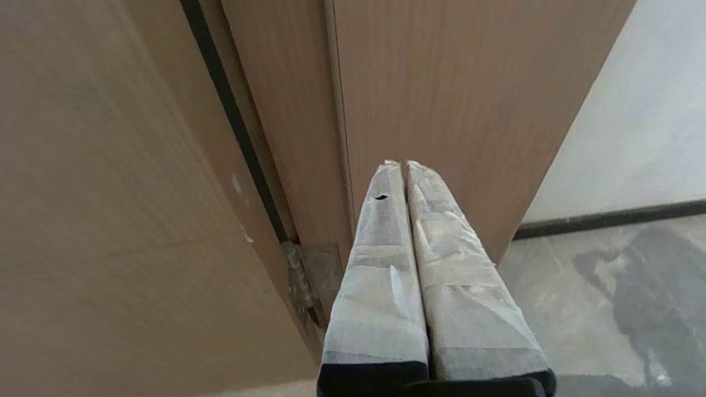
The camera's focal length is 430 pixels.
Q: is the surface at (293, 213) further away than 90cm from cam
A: no
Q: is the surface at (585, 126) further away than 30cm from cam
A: yes
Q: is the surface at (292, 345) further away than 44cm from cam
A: yes
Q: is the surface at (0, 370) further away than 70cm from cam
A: no
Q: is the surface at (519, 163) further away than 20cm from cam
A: yes
